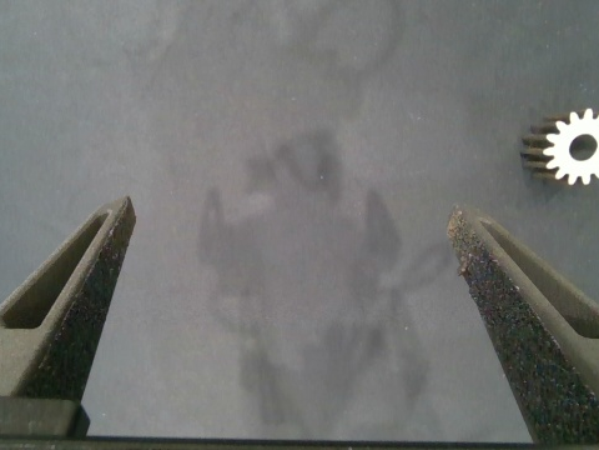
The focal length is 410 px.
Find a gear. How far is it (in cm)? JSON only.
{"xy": [549, 160], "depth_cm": 23.2}
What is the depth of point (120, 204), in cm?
12.0
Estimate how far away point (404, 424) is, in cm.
30.0
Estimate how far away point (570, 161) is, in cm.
23.0
